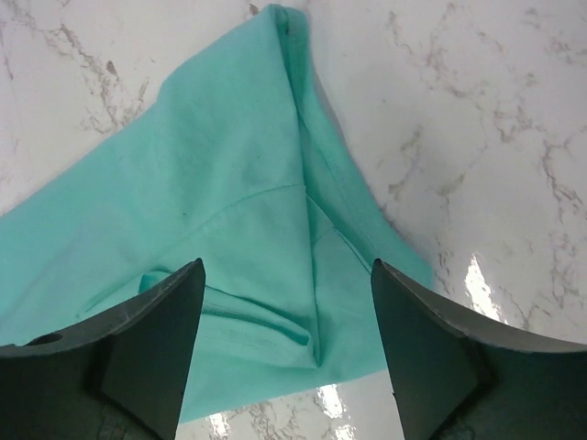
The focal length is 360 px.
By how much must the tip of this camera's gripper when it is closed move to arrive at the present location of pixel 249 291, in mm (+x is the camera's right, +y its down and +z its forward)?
(-26, 25, 87)

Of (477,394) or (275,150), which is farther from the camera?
(275,150)

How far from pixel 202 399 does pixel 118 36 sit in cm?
28.2

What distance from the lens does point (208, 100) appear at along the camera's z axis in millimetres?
238

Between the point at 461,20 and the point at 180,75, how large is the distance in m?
0.178

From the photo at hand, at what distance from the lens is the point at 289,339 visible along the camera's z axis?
0.729ft

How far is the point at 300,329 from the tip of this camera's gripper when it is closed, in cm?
8.4

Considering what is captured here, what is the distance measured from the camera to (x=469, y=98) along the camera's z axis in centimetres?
19.3

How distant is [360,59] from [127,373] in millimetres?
203

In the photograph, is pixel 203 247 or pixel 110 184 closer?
pixel 203 247

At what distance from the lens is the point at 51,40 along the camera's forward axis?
1.008ft

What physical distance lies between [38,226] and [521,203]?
1.188 ft

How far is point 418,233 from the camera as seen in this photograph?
0.657ft

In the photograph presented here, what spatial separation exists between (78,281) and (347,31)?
0.905 ft

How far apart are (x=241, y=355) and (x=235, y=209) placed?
9.7 centimetres

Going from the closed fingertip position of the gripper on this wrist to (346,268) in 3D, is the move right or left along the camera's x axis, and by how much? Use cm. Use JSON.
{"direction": "right", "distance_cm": 3.4}

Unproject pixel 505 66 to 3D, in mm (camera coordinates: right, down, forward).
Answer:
(113, -81, 187)

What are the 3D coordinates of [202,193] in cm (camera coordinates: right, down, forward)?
(-6.2, -1.9, 25.0)

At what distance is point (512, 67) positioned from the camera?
0.610ft

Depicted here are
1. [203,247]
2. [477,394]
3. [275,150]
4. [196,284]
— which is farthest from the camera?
[203,247]

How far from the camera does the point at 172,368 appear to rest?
109 mm

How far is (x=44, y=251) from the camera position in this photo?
0.305m

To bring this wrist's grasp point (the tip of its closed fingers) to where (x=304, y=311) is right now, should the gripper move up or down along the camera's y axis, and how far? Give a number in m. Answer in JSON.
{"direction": "down", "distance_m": 0.035}

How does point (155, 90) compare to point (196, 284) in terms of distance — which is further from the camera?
point (155, 90)

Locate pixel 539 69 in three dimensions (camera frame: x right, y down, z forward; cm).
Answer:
(12.7, -7.8, 18.2)

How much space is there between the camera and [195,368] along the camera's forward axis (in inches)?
9.84

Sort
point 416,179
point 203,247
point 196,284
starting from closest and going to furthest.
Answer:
point 196,284, point 416,179, point 203,247
